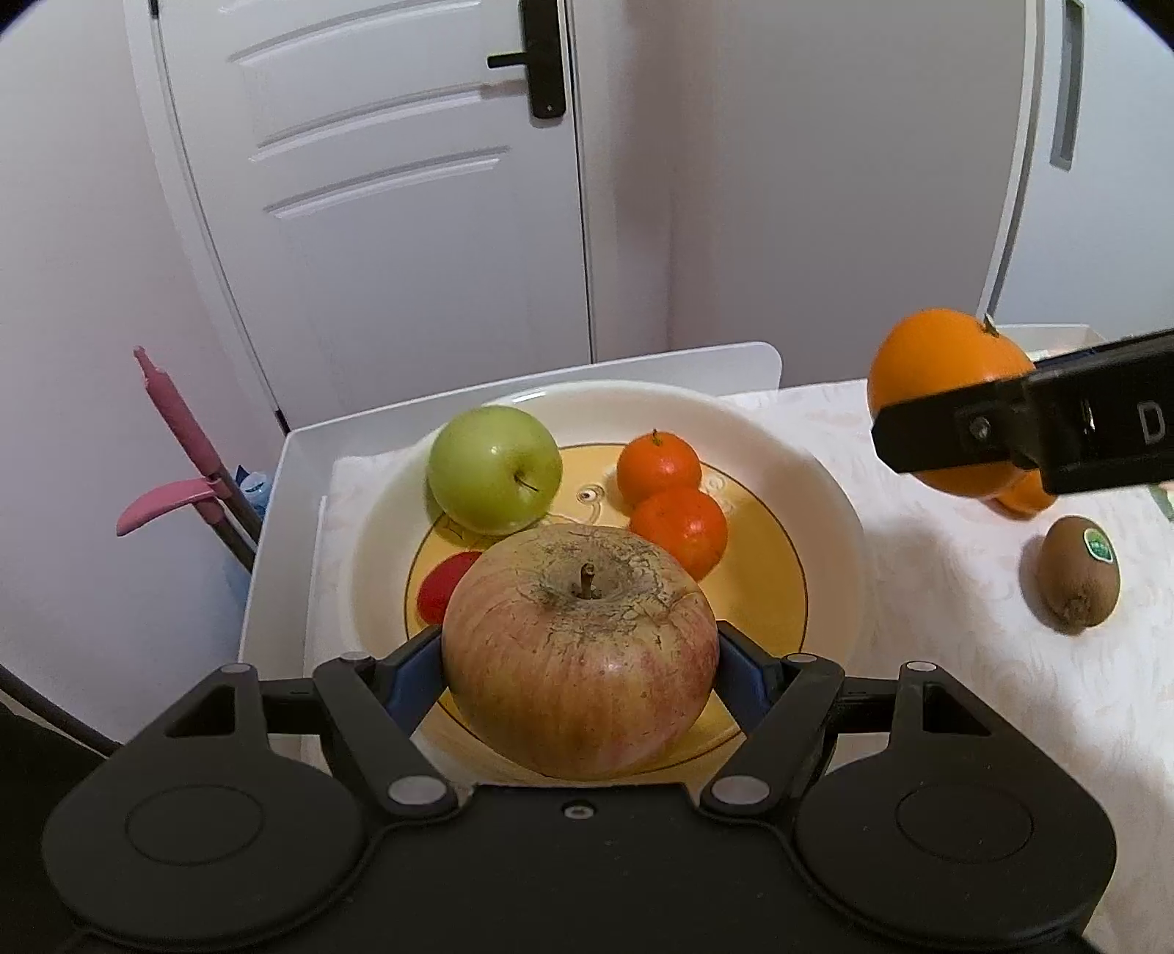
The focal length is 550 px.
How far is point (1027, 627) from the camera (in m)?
0.186
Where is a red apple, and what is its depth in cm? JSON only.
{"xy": [580, 660], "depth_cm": 10.8}
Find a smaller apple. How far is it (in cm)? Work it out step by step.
Pixel: (494, 470)
Edges: (433, 441), (554, 499)
Span in pixels = √((554 - 433)² + (499 - 441)²) = 134 px
Physical span ≈ 5.4 cm
Distance from the camera = focal length × physical span / span in pixels = 550 × 5.4 / 134 = 22.2 cm
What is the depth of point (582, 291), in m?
1.133
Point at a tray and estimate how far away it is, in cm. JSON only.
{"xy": [294, 470], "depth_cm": 23.9}
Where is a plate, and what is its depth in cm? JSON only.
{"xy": [822, 477], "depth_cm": 21.1}
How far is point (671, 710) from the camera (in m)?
0.110
